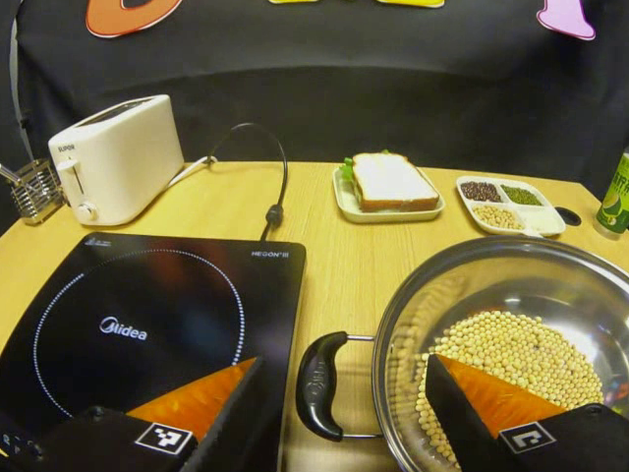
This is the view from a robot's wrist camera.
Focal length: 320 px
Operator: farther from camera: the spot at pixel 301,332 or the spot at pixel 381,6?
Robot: The spot at pixel 381,6.
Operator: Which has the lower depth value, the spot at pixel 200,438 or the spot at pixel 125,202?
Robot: The spot at pixel 200,438.
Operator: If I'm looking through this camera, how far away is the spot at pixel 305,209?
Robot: 417 millimetres.
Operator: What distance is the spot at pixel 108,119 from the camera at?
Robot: 338 millimetres.
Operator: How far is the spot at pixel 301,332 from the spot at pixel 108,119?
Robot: 397 millimetres.
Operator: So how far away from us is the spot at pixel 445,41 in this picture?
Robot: 452 millimetres.
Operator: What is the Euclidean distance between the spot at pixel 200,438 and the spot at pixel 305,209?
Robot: 358 millimetres.
